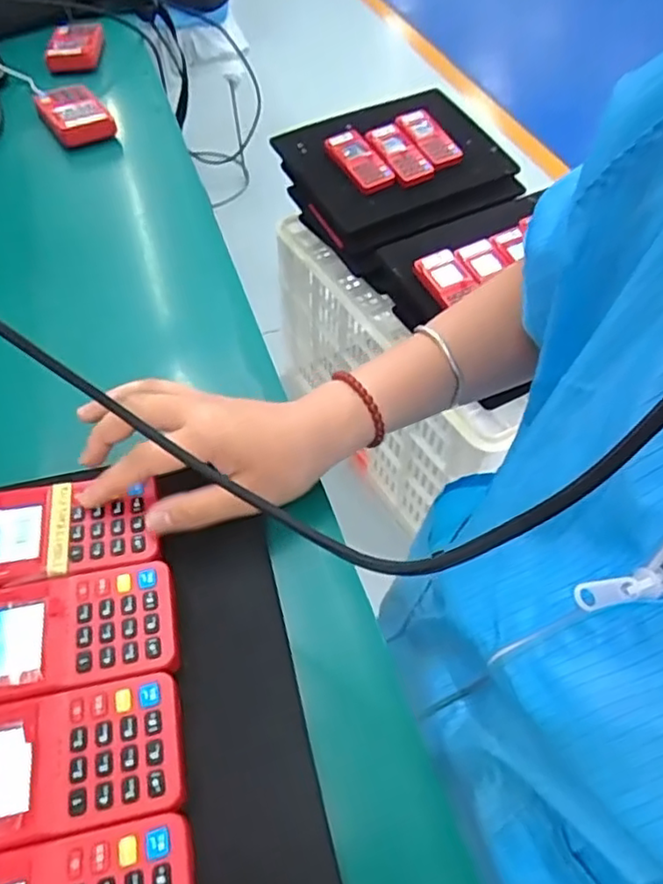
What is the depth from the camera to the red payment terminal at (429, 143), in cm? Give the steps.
Opposite edges: (408, 112), (453, 164)
True size parallel to the image plane ~ 11.2 cm
Size in pixels = sqrt((453 - 408)**2 + (164 - 112)**2) = 69 px
Focal length ~ 640 px
Depth = focal length * true size / size in pixels = 640 * 11.2 / 69 = 103.9 cm
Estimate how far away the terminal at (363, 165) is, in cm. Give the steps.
Opposite edges: (335, 135), (384, 188)
True size parallel to the image plane ~ 11.5 cm
Size in pixels = sqrt((384 - 335)**2 + (188 - 135)**2) = 72 px
Depth = focal length * true size / size in pixels = 640 * 11.5 / 72 = 102.2 cm
